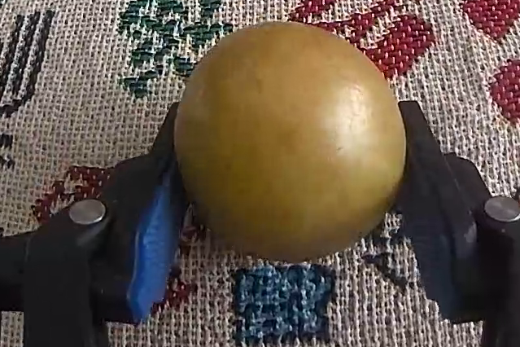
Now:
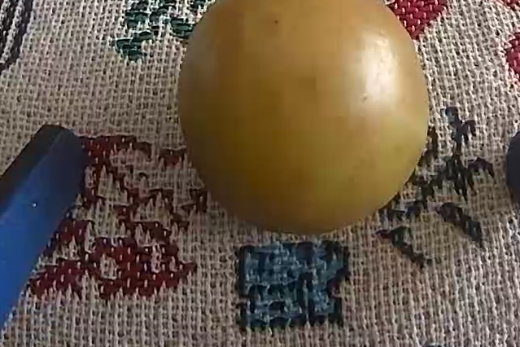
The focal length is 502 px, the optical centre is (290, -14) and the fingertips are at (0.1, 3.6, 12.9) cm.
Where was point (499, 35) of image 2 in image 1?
[484, 69]
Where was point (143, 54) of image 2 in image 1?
[148, 92]
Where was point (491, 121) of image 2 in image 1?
[472, 153]
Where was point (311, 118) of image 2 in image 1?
[291, 164]
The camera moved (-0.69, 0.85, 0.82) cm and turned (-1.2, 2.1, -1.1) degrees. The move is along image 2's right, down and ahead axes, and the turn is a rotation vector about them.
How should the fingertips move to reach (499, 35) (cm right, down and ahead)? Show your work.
Same point in image 1: (484, 69)
Lens distortion: large, but it mostly cancels out here
Without the rotation = (484, 69) rotated by (1.2, -2.1, 1.1) degrees = (461, 61)
Disparity in x = 461 − 499 = -38 px
Pixels from centre = 461 − 290 = 171 px
Depth = (focal length × move right − pixels from centre × move ahead) ÷ disparity = (502 × (-0.69) − 171 × 0.82) ÷ (-38) = (-346.38 − 140.22) ÷ (-38) = -486.6 ÷ (-38) = 12.8 cm
Right of the camera ≈ 5.7 cm
Down from the camera ≈ 1.3 cm
From the fingertips = (right, down, depth) − fingertips = (5.7, 1.3, 12.8) − (0.1, 3.6, 12.9) = (5.6, -2.3, -0.1) cm
Would closing now pinch that exact spot? no
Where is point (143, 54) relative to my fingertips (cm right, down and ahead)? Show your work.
Same point in image 1: (148, 92)
Lens distortion: too large to triangulate
Depth ≈ 12.6 cm
Right of the camera = (x − centre x) × depth ÷ focal length = (143 − 290) × 12.6 ÷ 502 = -3.7 cm
Down from the camera = (y − centre y) × depth ÷ focal length = (54 − (-14)) × 12.6 ÷ 502 = 1.7 cm
From the fingertips = (right, down, depth) − fingertips = (-3.7, 1.7, 12.6) − (0.1, 3.6, 12.9) = (-3.8, -1.9, -0.3) cm
Would closing now pinch that exact spot? no
